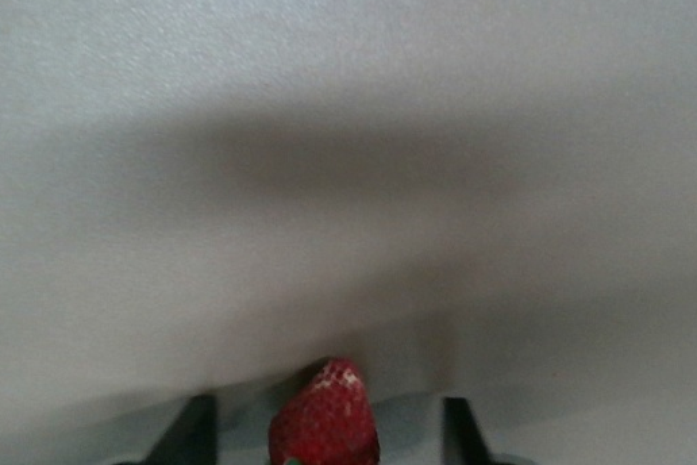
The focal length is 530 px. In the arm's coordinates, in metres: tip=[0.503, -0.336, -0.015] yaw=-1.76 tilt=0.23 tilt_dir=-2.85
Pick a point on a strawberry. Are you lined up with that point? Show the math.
Strawberry: pixel (323, 439)
Where the gripper would land: (329, 420)
Error right in the image ~ -0.002 m
Error up in the image ~ 0.018 m (measured in the arm's xy plane; from this camera angle, the point appears below the landing spot)
Image right, in the arm's axes = (cos(yaw), sin(yaw)) = (cos(-1.76), sin(-1.76)) = (-0.188, -0.982)
Image up, in the arm's axes = (-sin(yaw), cos(yaw)) = (0.982, -0.188)
Move = error right * image right + error up * image up = -0.002 * (-0.188, -0.982) + 0.018 * (0.982, -0.188) = (0.018, -0.001) m
Goal = tip + move = (0.503, -0.336) + (0.018, -0.001) = (0.521, -0.337) m
Distance to move = sqrt(0.018**2 + (-0.001)**2) = 0.018 m
Lined up (within 0.02 m)? 0.018 < 0.02, so yes
